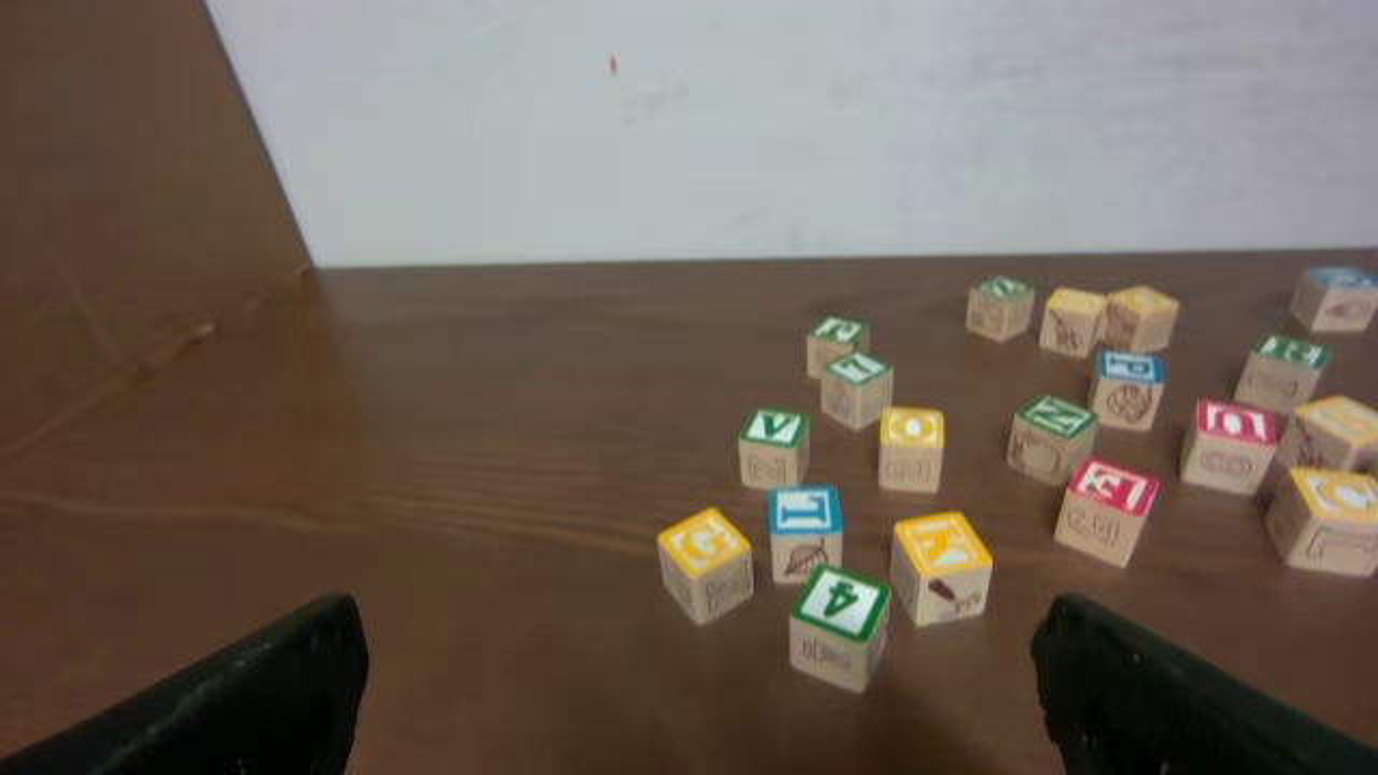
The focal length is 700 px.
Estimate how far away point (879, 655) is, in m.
0.270
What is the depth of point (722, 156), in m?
0.579
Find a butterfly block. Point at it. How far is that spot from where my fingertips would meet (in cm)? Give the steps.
Where the fingertips would meet: at (687, 635), depth ≈ 9.5 cm
Butterfly block: at (806, 506), depth ≈ 30.5 cm
Forward = object depth - fingertip depth = 30.5 - 9.5 = 21.0 cm
Right of the fingertips ≈ 5.0 cm
Down from the fingertips ≈ 1.8 cm
Distance = √(forward² + right² + down²) = √(21.0² + 5.0² + 1.8²) = 21.7 cm
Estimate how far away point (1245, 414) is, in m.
0.329
